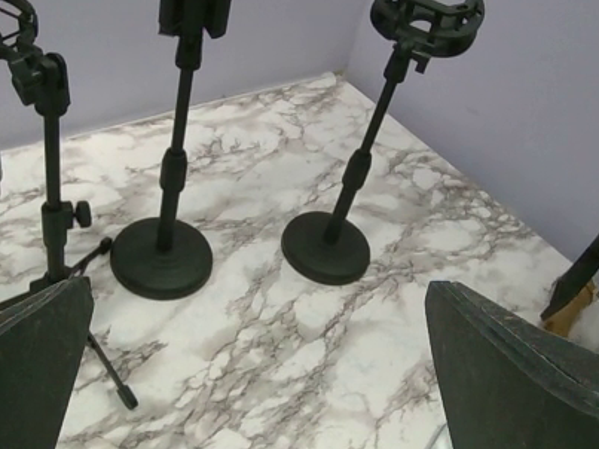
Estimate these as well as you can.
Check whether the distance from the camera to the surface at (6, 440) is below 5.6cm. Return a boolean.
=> False
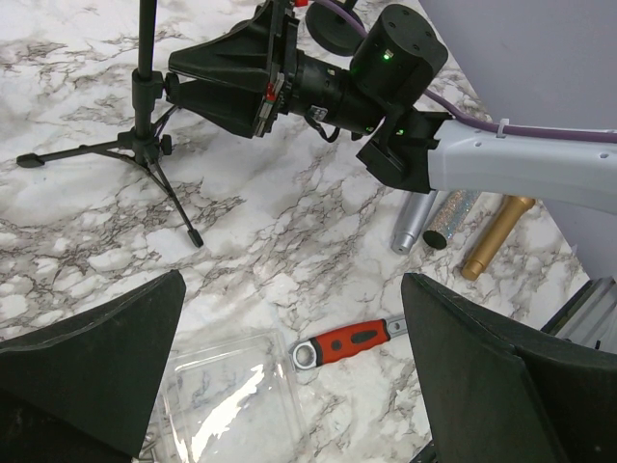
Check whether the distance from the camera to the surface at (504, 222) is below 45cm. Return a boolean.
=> False
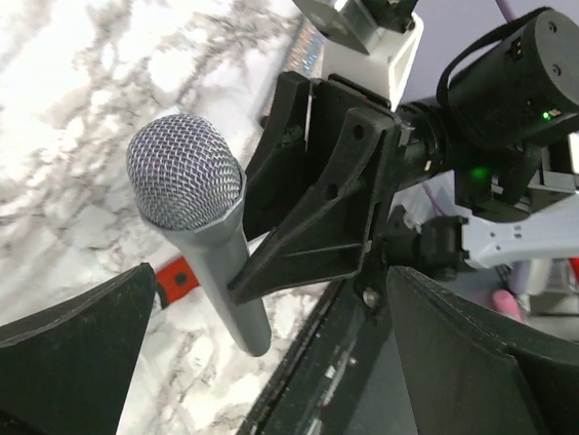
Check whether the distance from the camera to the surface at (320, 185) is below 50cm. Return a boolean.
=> True
